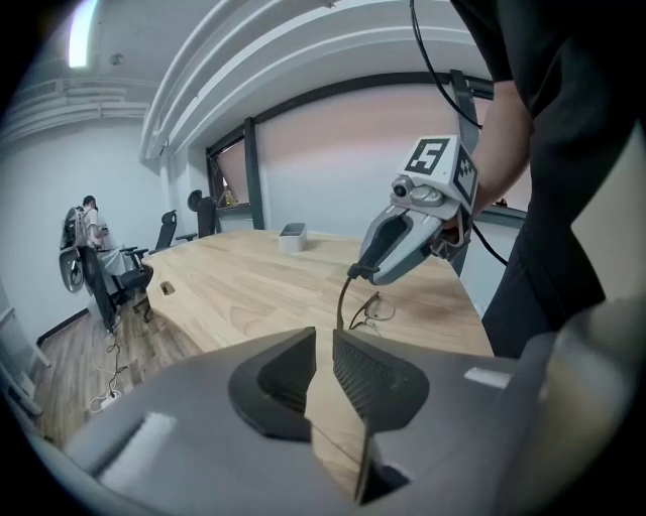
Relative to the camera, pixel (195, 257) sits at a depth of 56.1 centimetres.
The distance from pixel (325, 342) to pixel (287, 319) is 7.7 centimetres.
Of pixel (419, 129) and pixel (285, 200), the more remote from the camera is pixel (285, 200).
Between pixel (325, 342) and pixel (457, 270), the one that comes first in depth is pixel (325, 342).
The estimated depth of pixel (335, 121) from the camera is 90.5 centimetres.
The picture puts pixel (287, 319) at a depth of 24.0 centimetres.
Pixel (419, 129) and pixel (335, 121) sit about 58.9 centimetres from each other.
